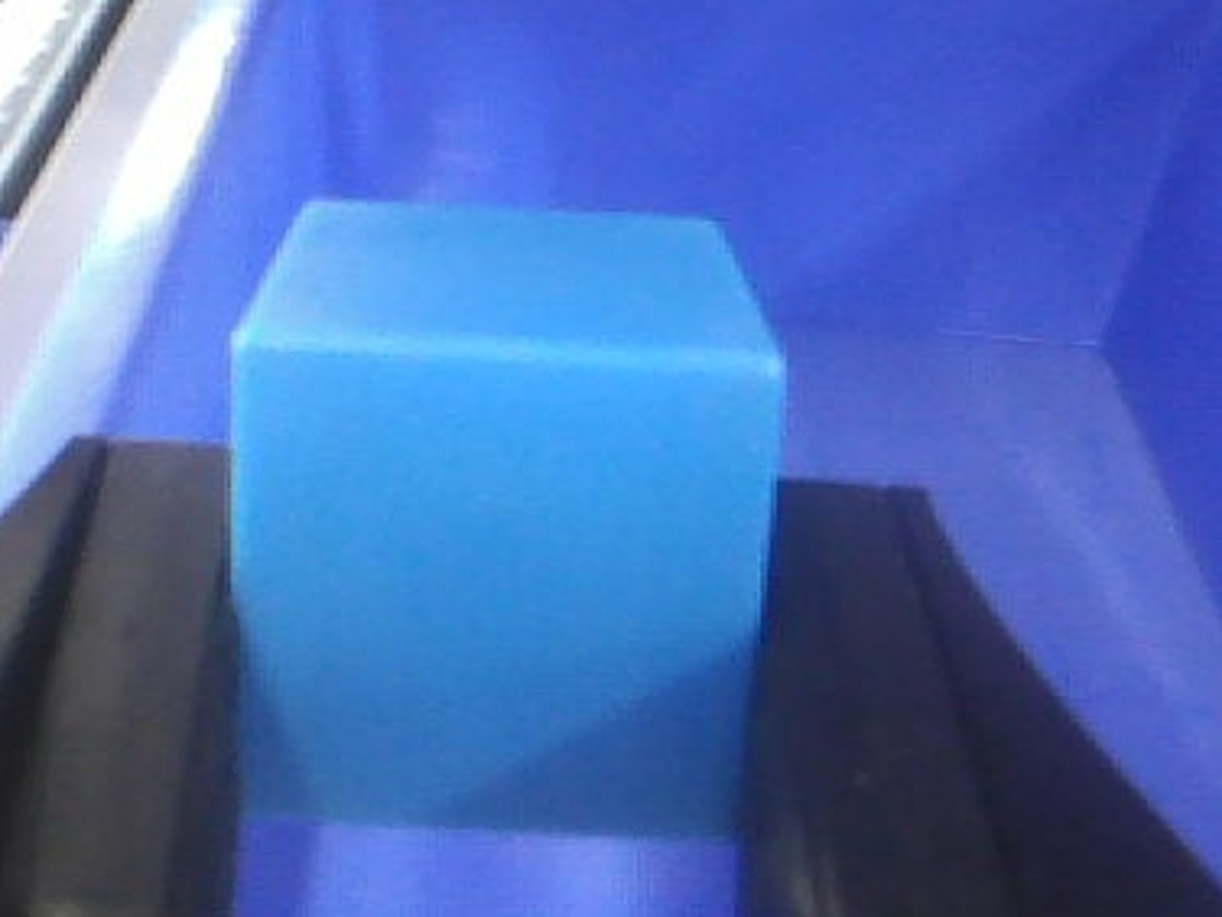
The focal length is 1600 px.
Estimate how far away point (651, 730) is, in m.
0.11
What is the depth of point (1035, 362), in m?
0.62
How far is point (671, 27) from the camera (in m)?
0.57
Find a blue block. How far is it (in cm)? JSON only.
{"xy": [508, 411], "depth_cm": 9.8}
